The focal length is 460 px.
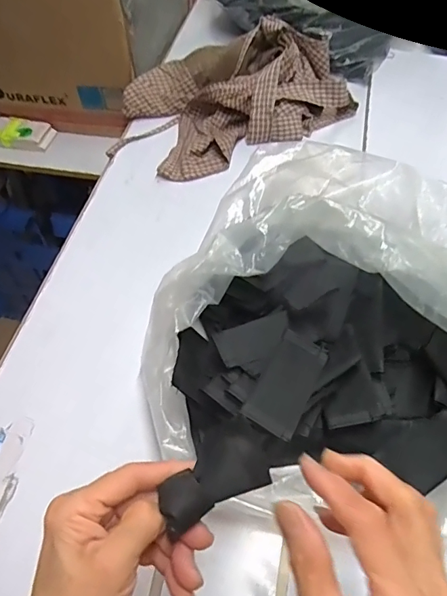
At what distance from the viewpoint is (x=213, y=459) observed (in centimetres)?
26.9

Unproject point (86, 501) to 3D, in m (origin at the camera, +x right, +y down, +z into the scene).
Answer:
(-0.076, 0.113, 0.254)

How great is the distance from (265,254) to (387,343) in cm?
15.5

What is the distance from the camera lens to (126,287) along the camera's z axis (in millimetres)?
642

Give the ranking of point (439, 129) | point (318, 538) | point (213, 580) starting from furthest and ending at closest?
point (439, 129)
point (213, 580)
point (318, 538)

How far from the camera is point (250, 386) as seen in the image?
418 millimetres

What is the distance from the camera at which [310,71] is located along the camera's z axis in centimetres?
74.7

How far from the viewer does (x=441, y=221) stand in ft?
1.621

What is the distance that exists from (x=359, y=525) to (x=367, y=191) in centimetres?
36.8

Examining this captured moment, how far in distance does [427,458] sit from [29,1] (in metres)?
0.802

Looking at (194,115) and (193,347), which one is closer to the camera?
(193,347)

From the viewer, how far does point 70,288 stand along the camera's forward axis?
1.945 ft

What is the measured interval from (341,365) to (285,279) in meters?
0.120

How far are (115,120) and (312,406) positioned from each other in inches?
25.58

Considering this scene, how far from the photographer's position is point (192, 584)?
256 millimetres

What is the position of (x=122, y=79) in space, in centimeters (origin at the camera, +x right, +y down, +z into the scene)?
(-16.9, -36.8, 77.2)

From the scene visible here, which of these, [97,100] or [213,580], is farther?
[97,100]

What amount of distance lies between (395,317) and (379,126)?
396 mm

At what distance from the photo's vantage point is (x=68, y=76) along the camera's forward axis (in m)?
0.777

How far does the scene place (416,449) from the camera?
0.415 metres

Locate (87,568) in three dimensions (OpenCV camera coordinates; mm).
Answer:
(-69, 137, 231)

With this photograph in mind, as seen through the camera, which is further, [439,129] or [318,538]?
[439,129]

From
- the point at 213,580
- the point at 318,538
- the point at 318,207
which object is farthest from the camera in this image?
the point at 318,207
